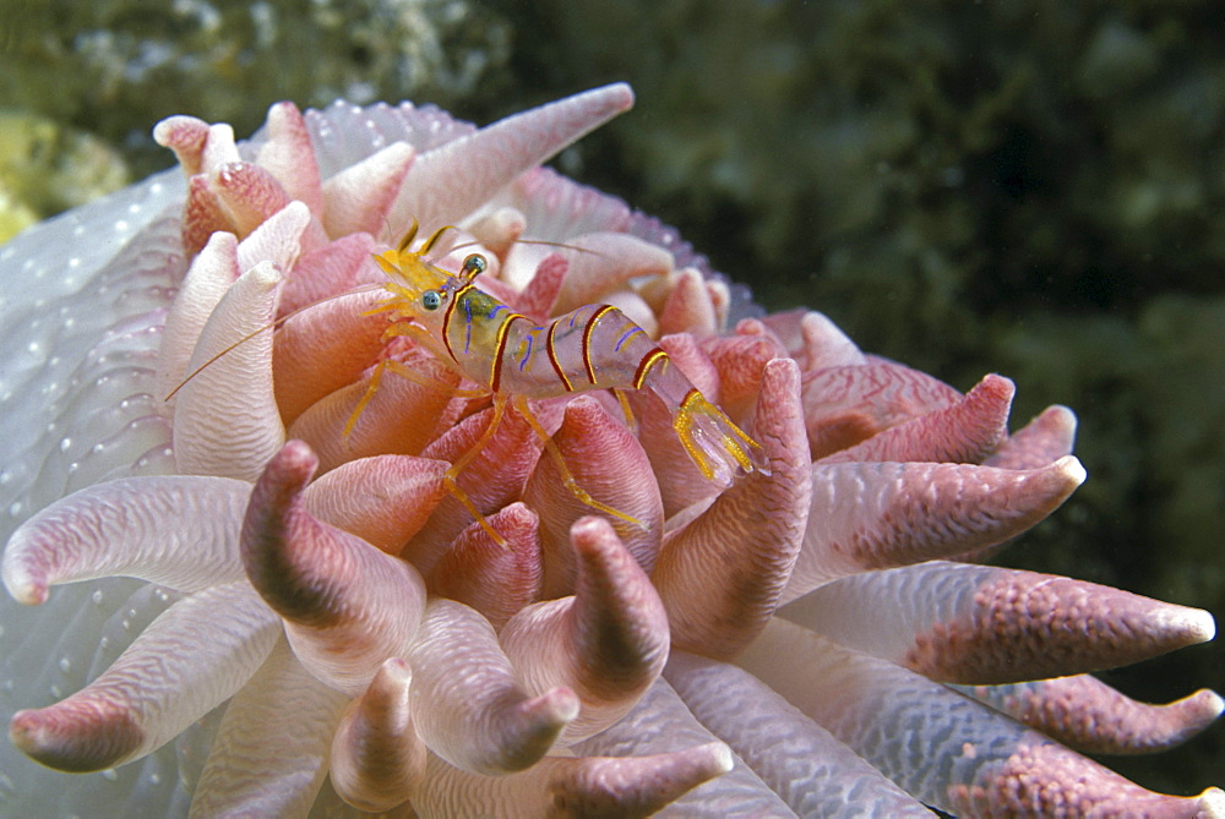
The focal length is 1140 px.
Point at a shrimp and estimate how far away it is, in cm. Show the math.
Location: (548, 364)
Edges: (375, 261), (765, 459)
Apparent size = sqrt((765 - 375)**2 + (459 - 261)**2) = 437 px
True size ~ 3.0 cm
Depth = focal length * true size / apparent size = 1140 * 3.0 / 437 = 7.8 cm
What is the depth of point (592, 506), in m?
0.07
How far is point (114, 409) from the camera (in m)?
0.08
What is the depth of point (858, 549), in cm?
7.1
